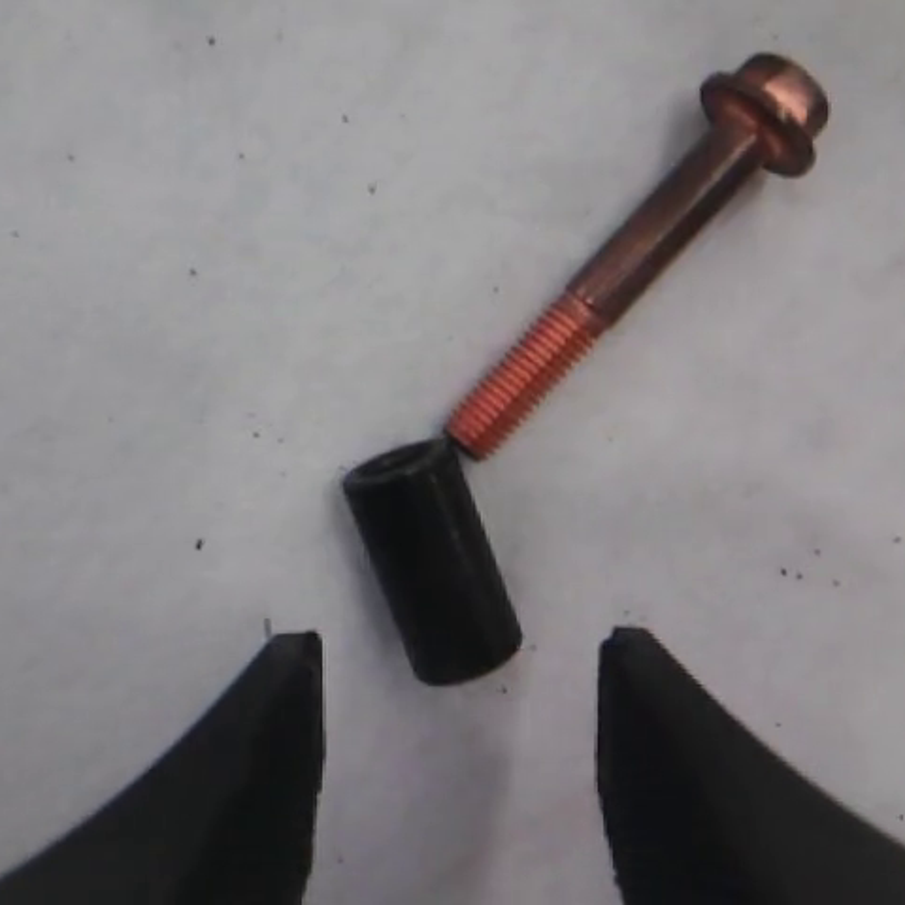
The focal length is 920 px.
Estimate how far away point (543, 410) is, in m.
0.159
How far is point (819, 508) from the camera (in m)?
0.171
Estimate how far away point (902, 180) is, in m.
0.162
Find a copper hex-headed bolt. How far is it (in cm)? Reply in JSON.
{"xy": [766, 108], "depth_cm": 13.8}
